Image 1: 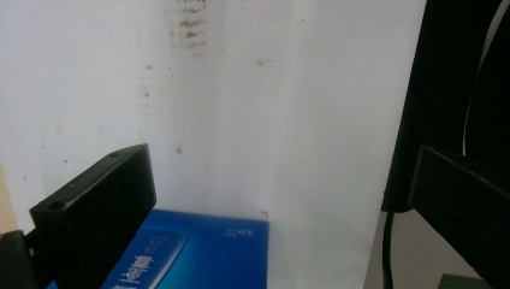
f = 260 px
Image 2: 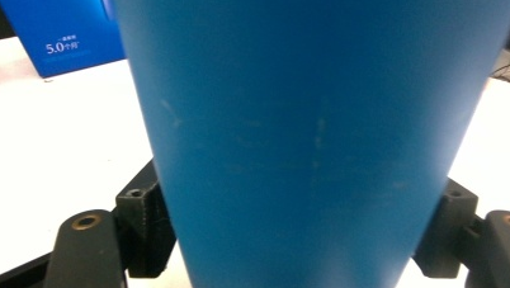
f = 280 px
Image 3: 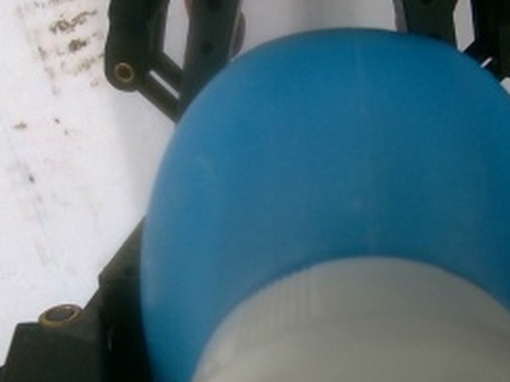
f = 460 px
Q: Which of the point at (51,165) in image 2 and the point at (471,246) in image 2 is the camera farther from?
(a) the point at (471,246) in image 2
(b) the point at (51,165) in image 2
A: (b)
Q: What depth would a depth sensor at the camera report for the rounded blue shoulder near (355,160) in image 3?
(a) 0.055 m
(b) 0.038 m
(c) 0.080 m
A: (c)
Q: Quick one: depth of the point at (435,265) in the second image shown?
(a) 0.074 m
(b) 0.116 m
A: (a)
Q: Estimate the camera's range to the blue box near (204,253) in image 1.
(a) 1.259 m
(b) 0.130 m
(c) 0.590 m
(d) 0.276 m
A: (d)
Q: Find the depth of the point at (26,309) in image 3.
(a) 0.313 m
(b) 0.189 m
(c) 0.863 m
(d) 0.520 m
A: (a)
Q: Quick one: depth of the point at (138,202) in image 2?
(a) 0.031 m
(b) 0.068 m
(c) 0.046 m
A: (b)
